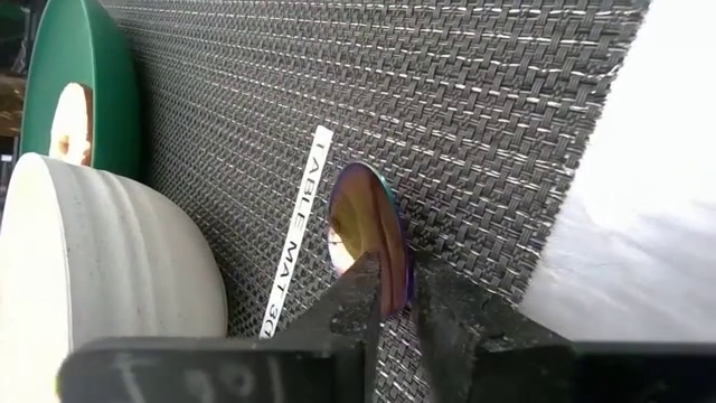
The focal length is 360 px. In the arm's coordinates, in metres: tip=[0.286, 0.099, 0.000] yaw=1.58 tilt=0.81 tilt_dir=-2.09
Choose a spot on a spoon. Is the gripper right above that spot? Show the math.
Spoon: pixel (369, 230)
Going straight down, the gripper lands at: (415, 261)
Gap right in the picture ≈ -0.005 m
Gap up in the picture ≈ 0.010 m
Picture right, in the arm's axes = (cos(yaw), sin(yaw)) = (cos(1.58), sin(1.58)) = (-0.009, 1.000)
Picture up, in the arm's axes = (-sin(yaw), cos(yaw)) = (-1.000, -0.009)
Move = gap right × picture right + gap up × picture up = -0.005 × (-0.009, 1.000) + 0.010 × (-1.000, -0.009) = (-0.010, -0.005) m
Goal = tip + move = (0.286, 0.099) + (-0.010, -0.005) = (0.276, 0.094) m
Length of the move = √((-0.010)² + (-0.005)²) = 0.011 m
Lined up (within 0.02 m)? 0.011 < 0.02, so yes
